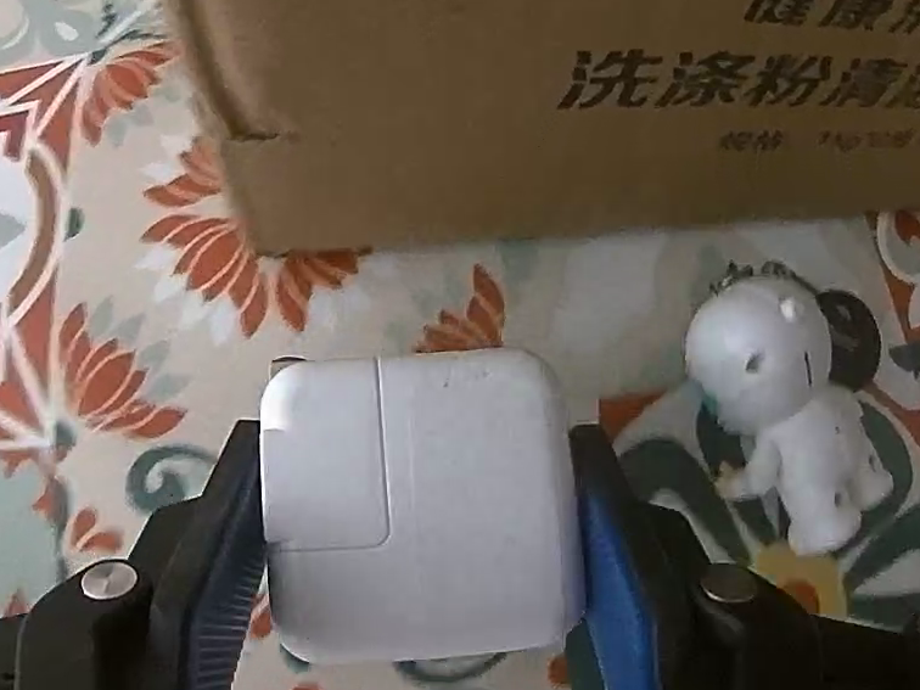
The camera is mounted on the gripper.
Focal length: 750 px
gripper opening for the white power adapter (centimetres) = 4
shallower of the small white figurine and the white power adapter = white power adapter
